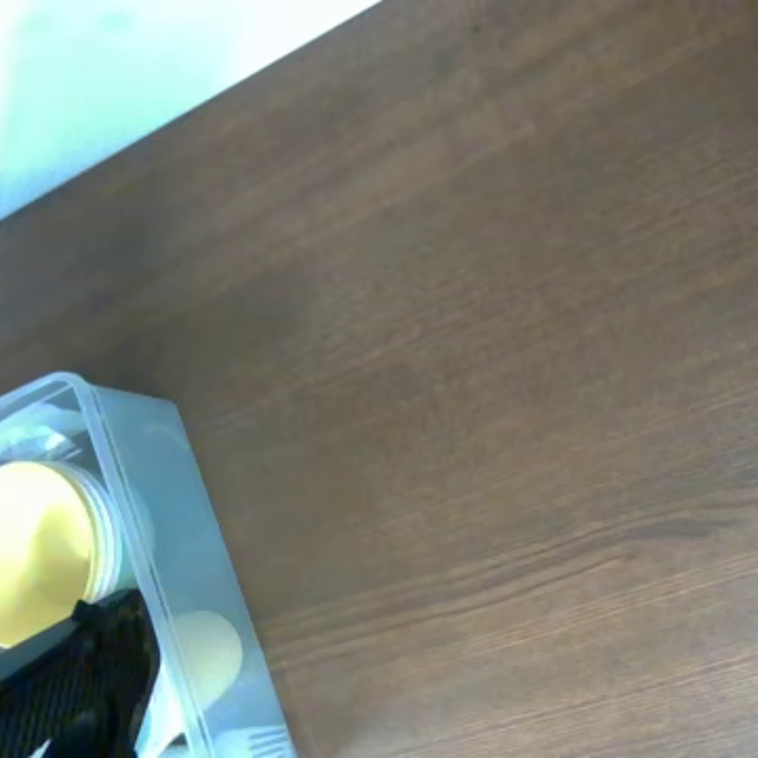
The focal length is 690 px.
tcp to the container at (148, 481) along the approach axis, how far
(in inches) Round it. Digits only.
11
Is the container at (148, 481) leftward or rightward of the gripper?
left
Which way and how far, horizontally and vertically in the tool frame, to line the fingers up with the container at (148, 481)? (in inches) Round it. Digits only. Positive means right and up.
(-8, -7)
